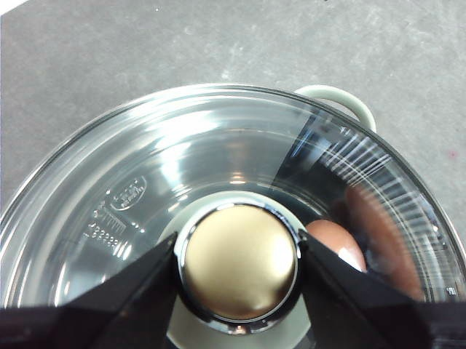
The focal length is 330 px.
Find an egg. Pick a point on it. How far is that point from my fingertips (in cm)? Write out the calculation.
Where the fingertips would meet: pixel (238, 241), depth: about 13.3 cm
Egg: pixel (328, 232), depth: about 23.6 cm
Ahead = object depth - fingertip depth = 23.6 - 13.3 = 10.3 cm
Right of the fingertips: about 6.4 cm
Down from the fingertips: about 1.4 cm
Total distance = sqrt(ahead^2 + right^2 + down^2) = sqrt(10.3^2 + 6.4^2 + 1.4^2) = 12.2 cm
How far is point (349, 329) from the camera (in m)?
0.081
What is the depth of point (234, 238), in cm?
10.7
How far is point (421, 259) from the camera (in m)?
0.193
